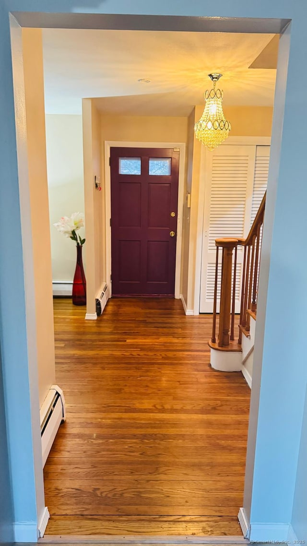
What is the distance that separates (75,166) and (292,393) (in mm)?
4360

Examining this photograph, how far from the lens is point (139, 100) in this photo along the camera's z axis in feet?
12.4

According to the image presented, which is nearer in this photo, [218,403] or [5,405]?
[5,405]

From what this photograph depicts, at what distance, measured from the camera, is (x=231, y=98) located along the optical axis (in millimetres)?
3711

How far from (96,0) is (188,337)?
3.07 meters

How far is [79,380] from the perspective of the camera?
279cm

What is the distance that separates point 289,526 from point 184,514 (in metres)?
0.45

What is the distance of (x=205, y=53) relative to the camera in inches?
97.4

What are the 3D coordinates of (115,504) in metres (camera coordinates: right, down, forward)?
(-0.18, 1.09, 1.68)

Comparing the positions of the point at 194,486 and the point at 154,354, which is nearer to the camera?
the point at 194,486

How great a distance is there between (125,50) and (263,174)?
7.77 feet

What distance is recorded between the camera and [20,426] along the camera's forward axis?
4.61 ft

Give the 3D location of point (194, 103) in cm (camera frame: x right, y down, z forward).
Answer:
(46, -186, 390)

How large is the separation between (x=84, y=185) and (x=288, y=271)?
123 inches

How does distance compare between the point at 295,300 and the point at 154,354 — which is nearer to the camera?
the point at 295,300

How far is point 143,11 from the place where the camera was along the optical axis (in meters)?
1.15

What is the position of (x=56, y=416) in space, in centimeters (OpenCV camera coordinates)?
(-58, 86, 213)

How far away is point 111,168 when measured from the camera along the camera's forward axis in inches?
187

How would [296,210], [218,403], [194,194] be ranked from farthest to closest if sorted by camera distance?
[194,194], [218,403], [296,210]

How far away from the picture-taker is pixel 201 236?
14.3 feet

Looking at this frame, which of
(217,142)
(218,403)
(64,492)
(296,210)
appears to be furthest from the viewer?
(217,142)

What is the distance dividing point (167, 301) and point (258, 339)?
3.58m

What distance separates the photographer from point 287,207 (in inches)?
49.6
